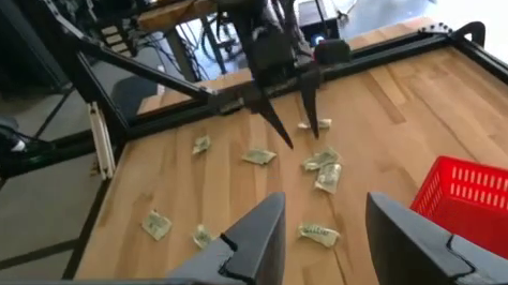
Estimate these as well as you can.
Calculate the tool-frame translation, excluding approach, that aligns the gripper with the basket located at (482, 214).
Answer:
right by 8.1 inches, then down by 6.3 inches
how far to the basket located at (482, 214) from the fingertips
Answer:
14.5 inches
